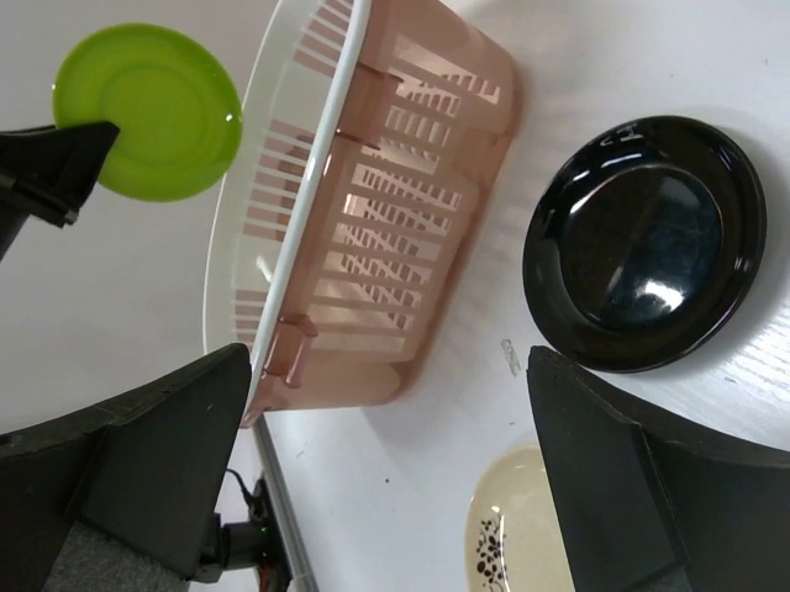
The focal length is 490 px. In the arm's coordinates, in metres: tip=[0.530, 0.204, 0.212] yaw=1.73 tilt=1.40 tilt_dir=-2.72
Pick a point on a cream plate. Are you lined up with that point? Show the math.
Cream plate: at (514, 539)
Where the gripper would land if lowered straight down: (700, 408)
Gap right in the picture ≈ -0.140 m
Gap up in the picture ≈ -0.070 m
Picture right, in the arm's axes = (cos(yaw), sin(yaw)) = (cos(1.73), sin(1.73)) = (-0.159, 0.987)
Picture up, in the arm's axes = (-sin(yaw), cos(yaw)) = (-0.987, -0.159)
Move = gap right · picture right + gap up · picture up = -0.140 · (-0.159, 0.987) + (-0.070) · (-0.987, -0.159) = (0.091, -0.127) m
Target = tip + move = (0.530, 0.204) + (0.091, -0.127) = (0.621, 0.077) m
Length of the move = √(0.091² + (-0.127)²) = 0.156 m
Lined up (within 0.02 m)? 0.156 ≥ 0.02, so no
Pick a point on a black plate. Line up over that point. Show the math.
Black plate: at (646, 237)
Where the gripper would land if lowered straight down: (700, 408)
Gap right in the picture ≈ -0.004 m
Gap up in the picture ≈ 0.098 m
Picture right, in the arm's axes = (cos(yaw), sin(yaw)) = (cos(1.73), sin(1.73)) = (-0.159, 0.987)
Picture up, in the arm's axes = (-sin(yaw), cos(yaw)) = (-0.987, -0.159)
Move = gap right · picture right + gap up · picture up = -0.004 · (-0.159, 0.987) + 0.098 · (-0.987, -0.159) = (-0.096, -0.020) m
Target = tip + move = (0.530, 0.204) + (-0.096, -0.020) = (0.434, 0.184) m
Length of the move = √((-0.096)² + (-0.020)²) = 0.098 m
Lined up already (within 0.02 m)? 0.098 ≥ 0.02, so no
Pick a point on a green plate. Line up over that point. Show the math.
Green plate: at (143, 79)
Where the gripper would land if lowered straight down: (700, 408)
Gap right in the picture ≈ -0.264 m
Gap up in the picture ≈ 0.290 m
Picture right, in the arm's axes = (cos(yaw), sin(yaw)) = (cos(1.73), sin(1.73)) = (-0.159, 0.987)
Picture up, in the arm's axes = (-sin(yaw), cos(yaw)) = (-0.987, -0.159)
Move = gap right · picture right + gap up · picture up = -0.264 · (-0.159, 0.987) + 0.290 · (-0.987, -0.159) = (-0.244, -0.307) m
Target = tip + move = (0.530, 0.204) + (-0.244, -0.307) = (0.286, -0.103) m
Length of the move = √((-0.244)² + (-0.307)²) = 0.392 m
Lined up already (within 0.02 m)? 0.392 ≥ 0.02, so no
